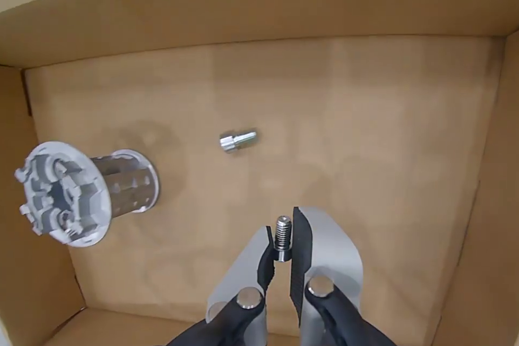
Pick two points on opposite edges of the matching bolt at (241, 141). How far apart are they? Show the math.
Real size ≈ 2.3 cm
Edge pixels: (220, 144), (256, 139)
Size in the image = √((256 − 220)² + (144 − 139)²) = 36 px
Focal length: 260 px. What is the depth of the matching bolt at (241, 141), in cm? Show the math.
Depth = focal length × real size / size in the image = 260 × 2.3 / 36 = 16.6 cm
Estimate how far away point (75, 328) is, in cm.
21.1
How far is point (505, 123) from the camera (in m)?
0.130
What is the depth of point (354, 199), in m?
0.170
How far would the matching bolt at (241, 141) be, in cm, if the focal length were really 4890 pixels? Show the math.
Depth = focal length × real size / size in the image = 4890 × 2.3 / 36 = 312.4 cm
